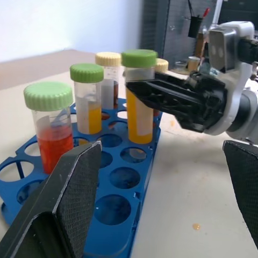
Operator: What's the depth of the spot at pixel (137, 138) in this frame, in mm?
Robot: about 237 millimetres
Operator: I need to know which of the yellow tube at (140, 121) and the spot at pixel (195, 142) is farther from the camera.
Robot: the spot at pixel (195, 142)
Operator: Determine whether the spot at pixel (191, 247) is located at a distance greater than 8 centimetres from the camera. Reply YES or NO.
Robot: YES
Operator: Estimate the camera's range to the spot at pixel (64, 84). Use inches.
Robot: about 6.8 inches
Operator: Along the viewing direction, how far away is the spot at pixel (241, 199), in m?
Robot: about 0.082 metres
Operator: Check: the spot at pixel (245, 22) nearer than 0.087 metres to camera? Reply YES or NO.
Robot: NO
